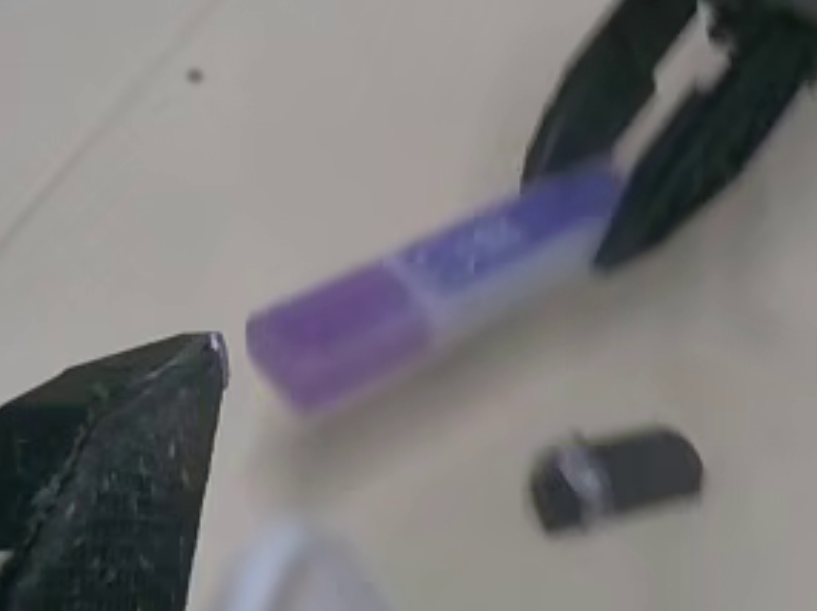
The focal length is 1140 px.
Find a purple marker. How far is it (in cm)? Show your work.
Position in the image: (352, 332)
Edges: (265, 373), (613, 212)
Size in pixels = √((613 - 265)² + (373 - 212)²) = 383 px
Physical size ≈ 10.1 cm
Depth = focal length · physical size / size in pixels = 1140 · 10.1 / 383 = 30.1 cm
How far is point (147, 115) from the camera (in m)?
0.43
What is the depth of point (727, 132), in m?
0.30
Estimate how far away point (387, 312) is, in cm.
28.4
